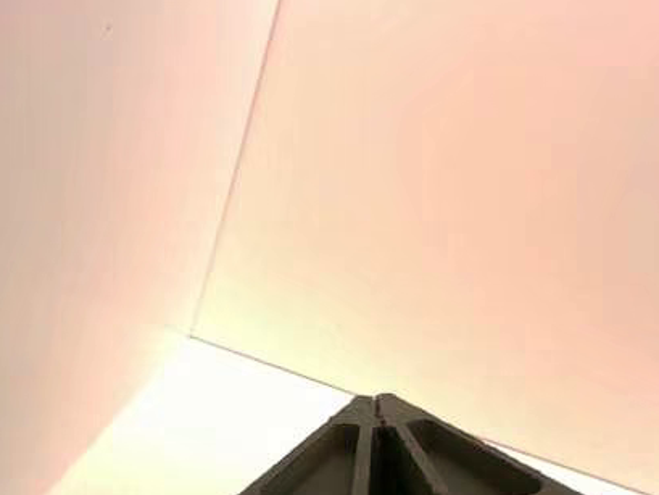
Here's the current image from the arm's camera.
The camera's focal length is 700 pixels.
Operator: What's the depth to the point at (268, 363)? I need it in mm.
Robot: In this image, the depth of the point at (268, 363) is roughly 794 millimetres.
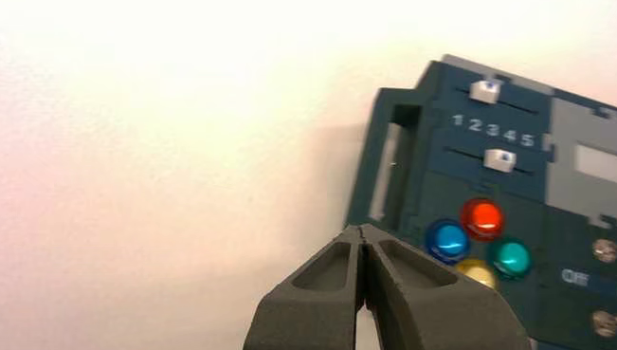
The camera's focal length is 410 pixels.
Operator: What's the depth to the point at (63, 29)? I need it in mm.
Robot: In this image, the depth of the point at (63, 29) is roughly 411 millimetres.
